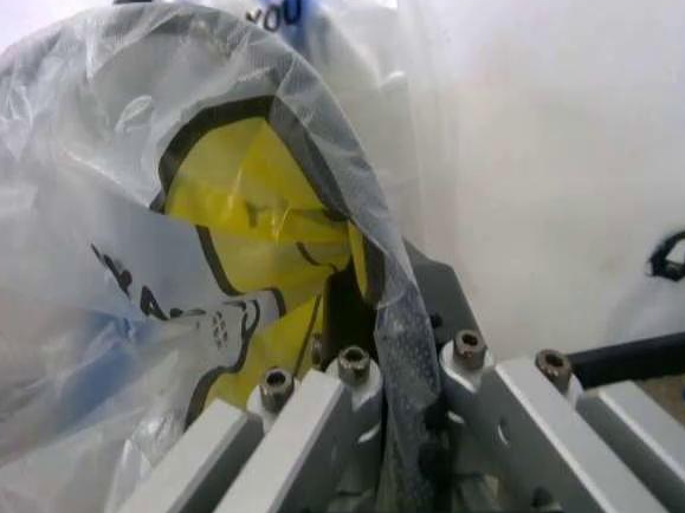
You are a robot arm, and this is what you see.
Prompt: If I'm looking through this camera, how far away is pixel (72, 65)? Tell me briefly.
Response: Looks like 14.1 cm.

Prompt: Can you tell how far pixel (347, 7) is from the camera? Tell me briefly.
Response: Maybe 36.1 cm.

Prompt: Is it more than 10 cm from the camera to pixel (133, 88)?
Response: yes

Prompt: For this image, determine the depth of pixel (501, 154). Answer in a sentence.
Response: I'd estimate 39.4 cm.

Prompt: Quick one: depth of pixel (30, 70)? Tell me briefly.
Response: Depth: 14.5 cm.

